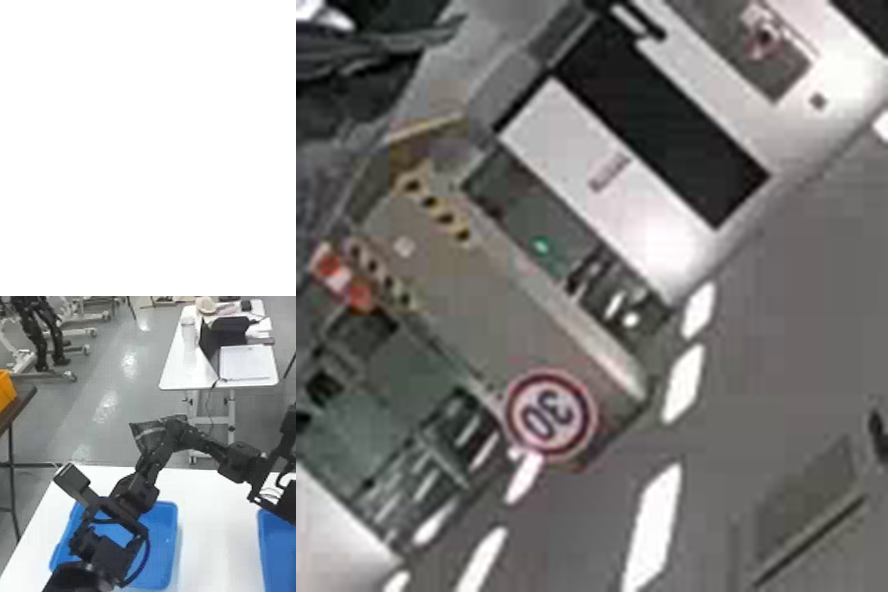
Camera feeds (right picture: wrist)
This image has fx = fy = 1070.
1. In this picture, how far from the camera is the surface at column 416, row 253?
About 785.9 cm from the camera.
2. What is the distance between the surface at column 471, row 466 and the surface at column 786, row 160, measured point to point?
Around 471.8 cm, point to point.
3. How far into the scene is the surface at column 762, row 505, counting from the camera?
The camera is 465.6 cm from the surface at column 762, row 505.
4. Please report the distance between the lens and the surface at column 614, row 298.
I'd estimate 982.1 cm.
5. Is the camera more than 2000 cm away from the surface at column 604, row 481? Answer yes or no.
No.
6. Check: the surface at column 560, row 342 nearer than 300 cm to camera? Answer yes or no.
No.
